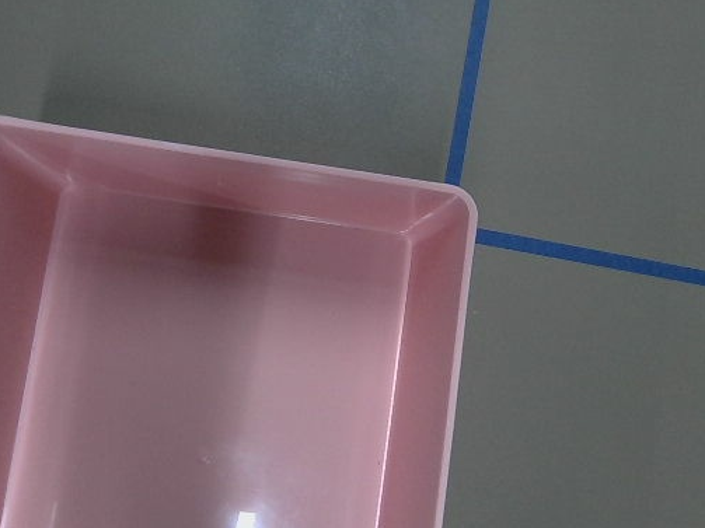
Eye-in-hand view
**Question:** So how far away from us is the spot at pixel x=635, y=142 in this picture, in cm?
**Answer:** Its depth is about 43.9 centimeters.

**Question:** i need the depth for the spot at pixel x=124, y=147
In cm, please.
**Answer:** Maybe 31.2 centimeters.

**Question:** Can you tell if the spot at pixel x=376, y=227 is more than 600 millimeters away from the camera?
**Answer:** nope

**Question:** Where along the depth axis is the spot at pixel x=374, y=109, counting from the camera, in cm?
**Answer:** Roughly 42.1 centimeters from the viewpoint.

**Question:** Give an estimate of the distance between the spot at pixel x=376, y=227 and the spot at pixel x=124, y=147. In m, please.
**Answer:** Roughly 0.163 meters in a straight line.

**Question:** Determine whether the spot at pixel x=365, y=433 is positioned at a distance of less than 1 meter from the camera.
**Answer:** yep

